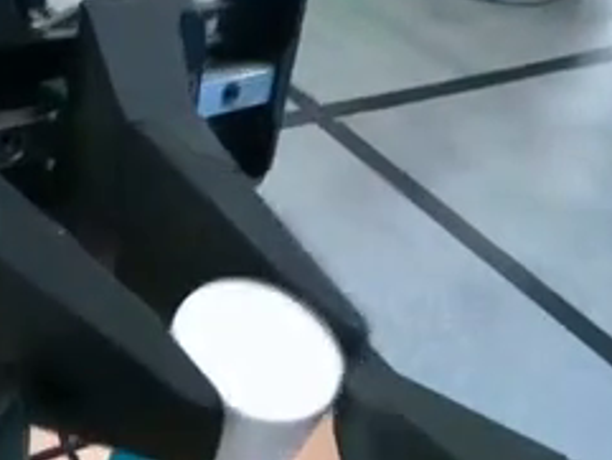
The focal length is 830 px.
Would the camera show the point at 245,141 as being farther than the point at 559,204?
No

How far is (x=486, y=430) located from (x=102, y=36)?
9.3 cm

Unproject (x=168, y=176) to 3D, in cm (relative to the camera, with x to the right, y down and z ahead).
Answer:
(-2.2, -0.9, 13.1)

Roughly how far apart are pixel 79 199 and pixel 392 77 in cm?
246.2

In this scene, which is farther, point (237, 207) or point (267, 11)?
point (267, 11)

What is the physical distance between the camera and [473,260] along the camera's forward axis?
192.4 cm

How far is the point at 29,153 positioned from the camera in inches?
6.14

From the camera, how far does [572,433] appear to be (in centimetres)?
158.7

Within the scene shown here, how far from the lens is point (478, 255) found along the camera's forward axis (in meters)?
1.946

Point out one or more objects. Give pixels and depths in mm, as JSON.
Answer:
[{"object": "white cap", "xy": [262, 349], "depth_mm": 104}]

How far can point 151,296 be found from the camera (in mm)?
140

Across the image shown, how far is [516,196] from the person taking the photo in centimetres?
217.8

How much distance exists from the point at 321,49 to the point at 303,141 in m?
0.549

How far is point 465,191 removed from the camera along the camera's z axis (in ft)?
7.046

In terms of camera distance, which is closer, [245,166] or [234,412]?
[234,412]

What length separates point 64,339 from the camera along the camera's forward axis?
10.1 centimetres

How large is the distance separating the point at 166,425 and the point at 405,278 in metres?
1.735

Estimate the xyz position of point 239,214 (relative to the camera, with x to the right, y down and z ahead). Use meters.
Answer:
(-0.010, -0.002, 0.124)
